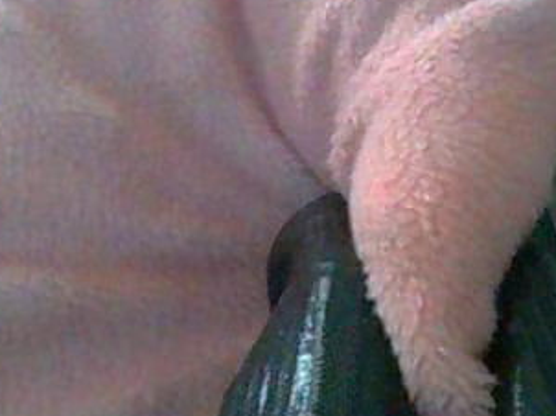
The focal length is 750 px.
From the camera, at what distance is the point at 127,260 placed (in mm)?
100

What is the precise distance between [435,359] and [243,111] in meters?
0.052

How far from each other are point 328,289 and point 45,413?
42mm

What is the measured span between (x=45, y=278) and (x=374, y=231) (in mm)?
49

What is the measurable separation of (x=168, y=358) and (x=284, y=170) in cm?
2.8

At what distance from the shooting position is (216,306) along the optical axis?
0.098 meters

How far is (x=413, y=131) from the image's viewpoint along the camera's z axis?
2.61 inches

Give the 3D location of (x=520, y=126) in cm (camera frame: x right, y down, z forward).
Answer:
(2.2, -0.7, 6.6)

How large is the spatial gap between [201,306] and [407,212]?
0.043m

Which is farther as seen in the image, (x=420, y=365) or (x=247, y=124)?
(x=247, y=124)

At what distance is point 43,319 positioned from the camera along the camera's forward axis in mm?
94

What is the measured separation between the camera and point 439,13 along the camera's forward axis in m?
0.077

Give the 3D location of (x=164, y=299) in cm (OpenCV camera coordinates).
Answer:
(-1.4, 1.2, 9.9)

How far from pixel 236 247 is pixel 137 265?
0.013 m

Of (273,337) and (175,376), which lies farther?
(175,376)

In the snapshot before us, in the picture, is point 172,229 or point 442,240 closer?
point 442,240

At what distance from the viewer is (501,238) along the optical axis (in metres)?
0.064

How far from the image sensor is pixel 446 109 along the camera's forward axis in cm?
6.6

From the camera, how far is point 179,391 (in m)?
0.092

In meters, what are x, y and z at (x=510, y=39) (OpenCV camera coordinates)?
(0.022, -0.016, 0.069)

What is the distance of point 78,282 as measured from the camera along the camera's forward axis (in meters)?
0.097
